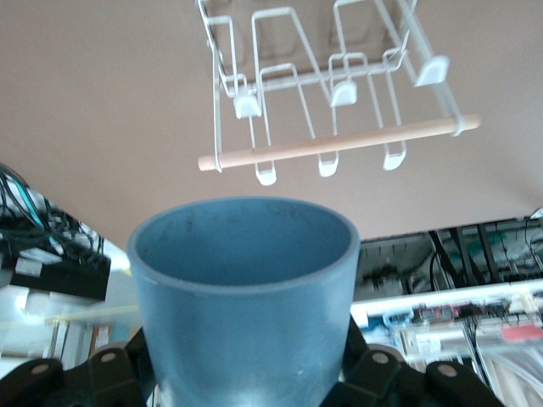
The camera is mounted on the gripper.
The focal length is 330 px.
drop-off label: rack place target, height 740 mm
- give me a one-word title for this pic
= Cup
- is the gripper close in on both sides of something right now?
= Yes, its dark fingers are on either side of a blue cup.
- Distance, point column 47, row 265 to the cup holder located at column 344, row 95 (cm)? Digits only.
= 82.4
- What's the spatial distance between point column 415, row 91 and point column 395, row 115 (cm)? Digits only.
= 4.8
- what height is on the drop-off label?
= 740 mm
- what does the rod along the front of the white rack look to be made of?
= It looks like light-coloured wood.
